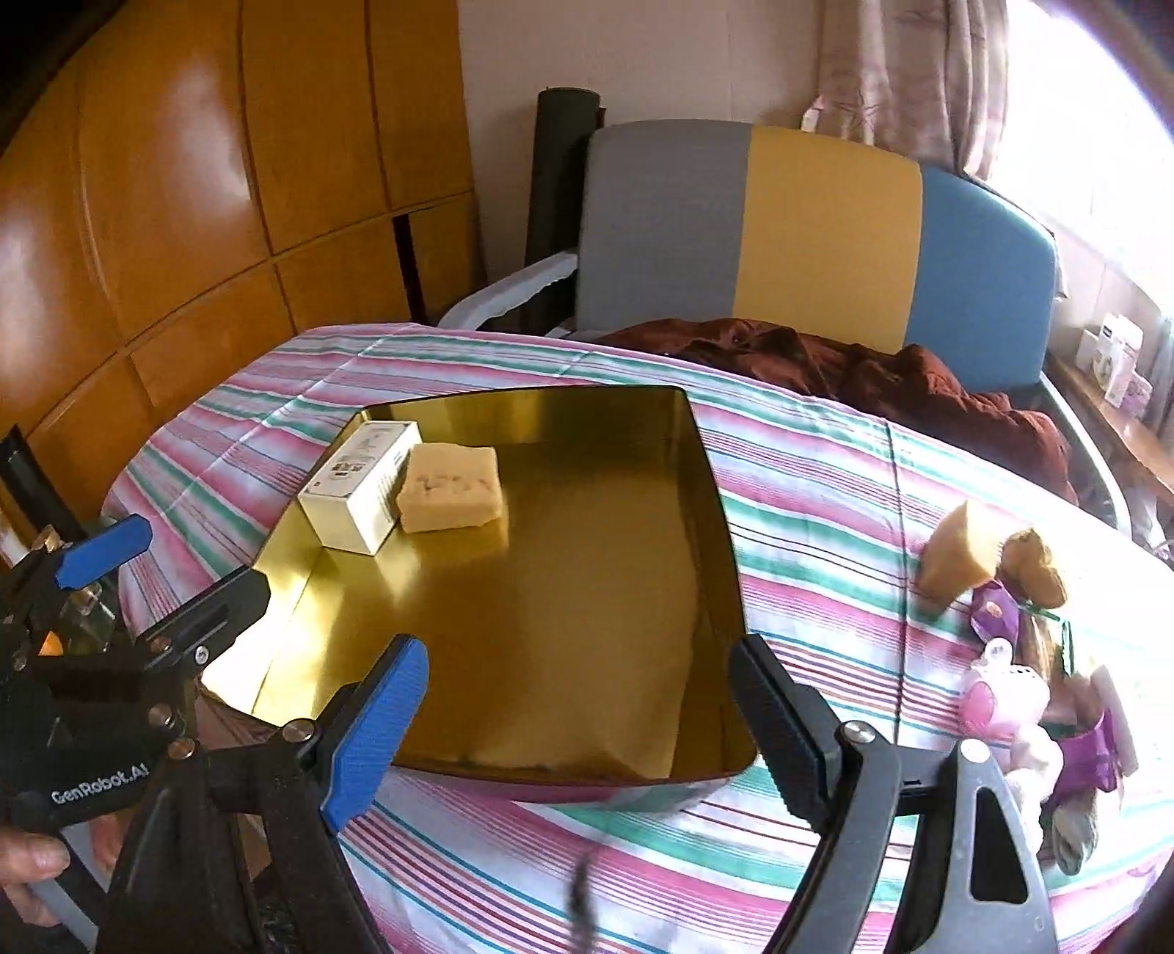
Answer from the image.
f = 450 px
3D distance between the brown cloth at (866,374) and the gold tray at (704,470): 59.4 cm
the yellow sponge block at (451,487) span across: 7.1 cm
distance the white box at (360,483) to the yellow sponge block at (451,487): 6.3 cm
